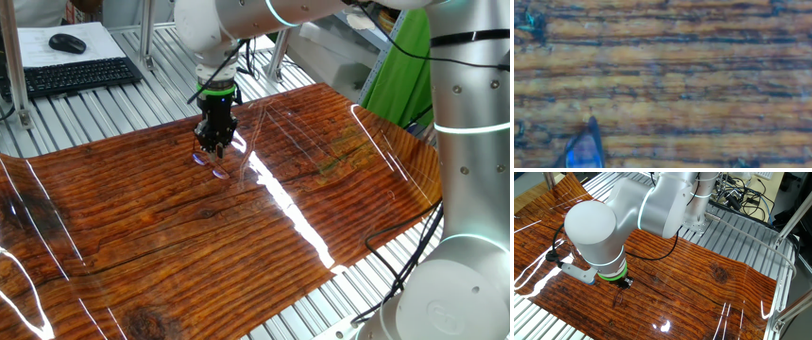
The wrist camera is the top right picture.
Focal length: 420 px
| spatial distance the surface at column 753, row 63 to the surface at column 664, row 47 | 59 mm. |
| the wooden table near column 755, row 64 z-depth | 287 mm. |
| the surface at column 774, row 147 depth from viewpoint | 295 mm. |
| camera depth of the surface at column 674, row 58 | 281 mm. |
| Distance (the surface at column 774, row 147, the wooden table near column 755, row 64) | 59 mm. |
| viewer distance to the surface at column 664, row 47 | 279 mm. |
